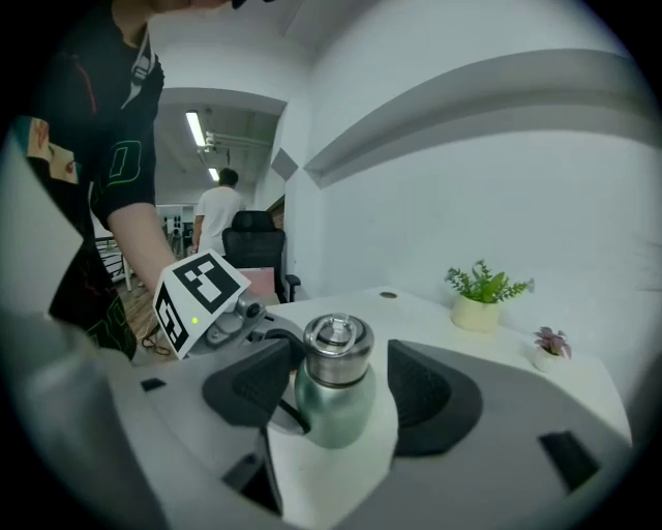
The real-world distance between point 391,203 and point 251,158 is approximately 150.2 inches.
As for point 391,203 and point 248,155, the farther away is point 248,155.
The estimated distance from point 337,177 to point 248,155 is 126.5 inches.
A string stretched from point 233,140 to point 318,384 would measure 142.8 inches.
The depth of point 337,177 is 38.0 inches.
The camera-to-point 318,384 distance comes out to 3.9 inches.
